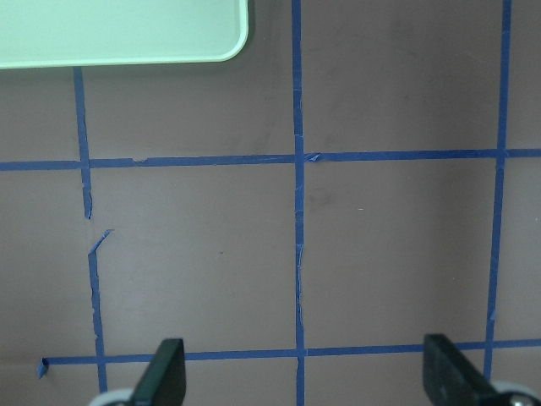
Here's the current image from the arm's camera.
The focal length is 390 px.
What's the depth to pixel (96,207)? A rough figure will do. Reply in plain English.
Pixel (96,207) appears at a camera distance of 46 centimeters.
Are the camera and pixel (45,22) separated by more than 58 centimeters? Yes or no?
No
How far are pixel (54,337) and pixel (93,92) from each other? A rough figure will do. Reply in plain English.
The real-world distance between pixel (54,337) and pixel (93,92) is approximately 30 centimeters.
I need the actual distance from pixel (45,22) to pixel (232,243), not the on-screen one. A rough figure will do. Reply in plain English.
The 3D distance between pixel (45,22) and pixel (232,243) comes to 32 centimeters.
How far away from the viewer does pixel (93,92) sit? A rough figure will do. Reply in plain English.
Pixel (93,92) appears at a camera distance of 44 centimeters.
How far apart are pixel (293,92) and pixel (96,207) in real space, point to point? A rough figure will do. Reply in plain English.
distance from pixel (293,92) to pixel (96,207) is roughly 26 centimeters
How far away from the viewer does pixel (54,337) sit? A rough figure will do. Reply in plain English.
The scene depth at pixel (54,337) is 48 centimeters.
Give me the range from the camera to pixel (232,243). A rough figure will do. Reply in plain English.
The camera's distance to pixel (232,243) comes out to 47 centimeters.
